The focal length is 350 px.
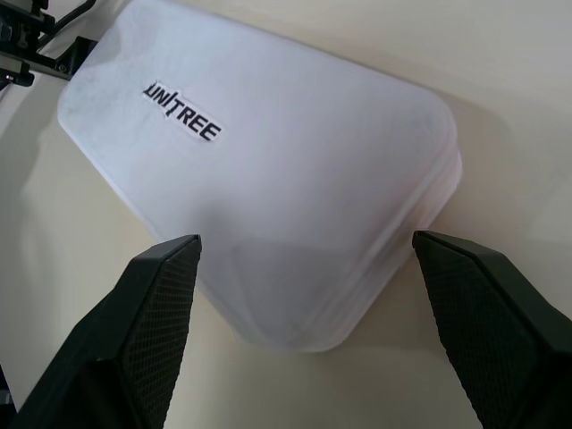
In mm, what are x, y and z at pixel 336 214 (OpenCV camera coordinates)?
(14, 0, 92)

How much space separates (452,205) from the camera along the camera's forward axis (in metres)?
0.11

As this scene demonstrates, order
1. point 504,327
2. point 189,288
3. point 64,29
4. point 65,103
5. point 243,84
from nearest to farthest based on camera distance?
1. point 504,327
2. point 189,288
3. point 243,84
4. point 65,103
5. point 64,29

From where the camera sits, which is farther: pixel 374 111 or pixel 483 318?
pixel 374 111

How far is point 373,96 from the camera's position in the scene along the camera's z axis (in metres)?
0.10

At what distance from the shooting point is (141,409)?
61 millimetres

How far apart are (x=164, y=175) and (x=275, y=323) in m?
0.07

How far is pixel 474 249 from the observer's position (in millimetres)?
76

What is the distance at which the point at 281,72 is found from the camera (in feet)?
0.41

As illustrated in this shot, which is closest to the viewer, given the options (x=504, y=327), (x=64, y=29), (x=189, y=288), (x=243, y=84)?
(x=504, y=327)

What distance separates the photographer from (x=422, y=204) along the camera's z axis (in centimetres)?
9.2

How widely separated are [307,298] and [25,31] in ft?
0.83

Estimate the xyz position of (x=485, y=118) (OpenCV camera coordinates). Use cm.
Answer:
(6.5, -3.1, 11.1)

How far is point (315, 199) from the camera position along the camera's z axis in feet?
0.31

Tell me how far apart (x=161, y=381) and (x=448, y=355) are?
2.53 inches

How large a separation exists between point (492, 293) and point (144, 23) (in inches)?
7.55

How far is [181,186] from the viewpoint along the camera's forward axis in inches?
4.92

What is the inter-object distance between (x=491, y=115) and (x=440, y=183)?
38 millimetres

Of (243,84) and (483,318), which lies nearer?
(483,318)

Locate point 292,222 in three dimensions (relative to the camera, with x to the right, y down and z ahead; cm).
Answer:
(0.3, 0.2, 9.6)

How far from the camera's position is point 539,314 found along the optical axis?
59mm

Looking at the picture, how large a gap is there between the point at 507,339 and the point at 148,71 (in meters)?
0.17

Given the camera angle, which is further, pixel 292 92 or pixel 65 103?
pixel 65 103
